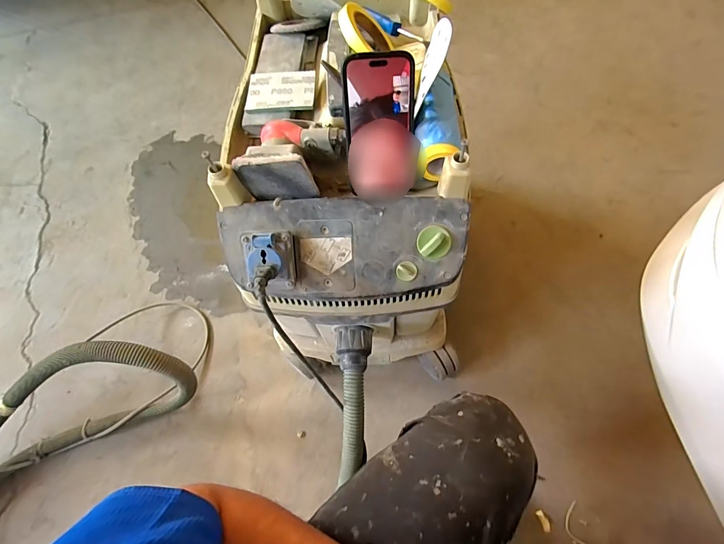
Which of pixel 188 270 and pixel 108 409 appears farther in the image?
pixel 188 270

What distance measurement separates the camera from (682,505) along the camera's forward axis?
2.231 feet

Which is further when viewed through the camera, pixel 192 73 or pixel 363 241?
pixel 192 73

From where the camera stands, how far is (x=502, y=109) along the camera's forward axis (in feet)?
3.855

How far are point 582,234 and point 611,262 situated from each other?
99 millimetres

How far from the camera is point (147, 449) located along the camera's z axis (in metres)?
0.804

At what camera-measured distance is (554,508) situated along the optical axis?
714 millimetres

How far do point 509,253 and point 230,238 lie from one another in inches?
28.12

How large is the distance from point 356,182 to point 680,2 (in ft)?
5.845

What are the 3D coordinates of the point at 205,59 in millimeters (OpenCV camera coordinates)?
(-551, -750, 1334)

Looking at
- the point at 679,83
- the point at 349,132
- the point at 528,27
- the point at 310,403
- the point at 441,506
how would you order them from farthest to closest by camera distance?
the point at 528,27, the point at 679,83, the point at 310,403, the point at 349,132, the point at 441,506

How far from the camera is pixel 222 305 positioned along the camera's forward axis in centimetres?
95.1

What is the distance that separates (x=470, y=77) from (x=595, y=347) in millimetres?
966

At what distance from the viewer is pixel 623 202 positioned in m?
0.991

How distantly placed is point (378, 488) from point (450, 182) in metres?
0.341

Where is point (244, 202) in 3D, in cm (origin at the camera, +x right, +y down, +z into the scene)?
(-15.5, -9.2, 49.8)

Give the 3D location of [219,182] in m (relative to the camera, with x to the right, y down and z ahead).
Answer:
(-0.174, -0.109, 0.461)

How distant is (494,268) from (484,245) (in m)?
0.068

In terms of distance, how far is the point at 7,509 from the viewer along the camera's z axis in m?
0.771

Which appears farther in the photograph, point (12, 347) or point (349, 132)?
point (12, 347)

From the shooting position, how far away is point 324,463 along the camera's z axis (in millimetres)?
779

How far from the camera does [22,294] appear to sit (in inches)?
38.63

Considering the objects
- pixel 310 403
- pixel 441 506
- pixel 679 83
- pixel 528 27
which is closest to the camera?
pixel 441 506
